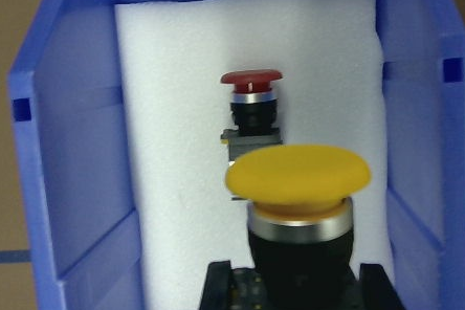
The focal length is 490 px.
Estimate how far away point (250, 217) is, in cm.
14.1
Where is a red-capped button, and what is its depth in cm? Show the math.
Location: (248, 82)
Edge pixels: (221, 81), (271, 81)
Span in the image = 271 − 221 = 50 px
Physical span ≈ 3.1 cm
Depth = focal length × physical span / span in the image = 490 × 3.1 / 50 = 30.4 cm
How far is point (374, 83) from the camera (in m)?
0.316
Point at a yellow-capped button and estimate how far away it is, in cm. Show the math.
Location: (295, 179)
Edge pixels: (225, 180), (370, 180)
Span in the image = 370 − 225 = 145 px
Physical span ≈ 4.3 cm
Depth = focal length × physical span / span in the image = 490 × 4.3 / 145 = 14.5 cm
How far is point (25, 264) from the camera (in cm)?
37.2
